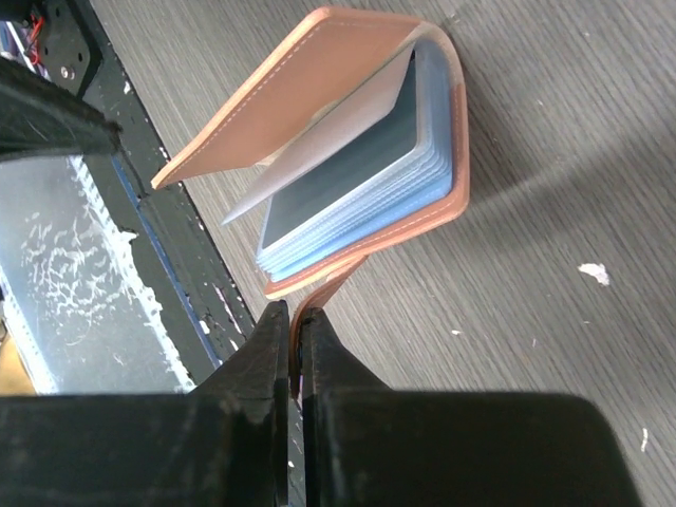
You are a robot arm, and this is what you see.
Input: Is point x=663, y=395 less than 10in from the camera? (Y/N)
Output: Y.
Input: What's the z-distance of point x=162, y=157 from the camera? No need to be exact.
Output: It's about 31cm away.
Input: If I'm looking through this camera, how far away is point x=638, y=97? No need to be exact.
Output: The depth is 15cm.
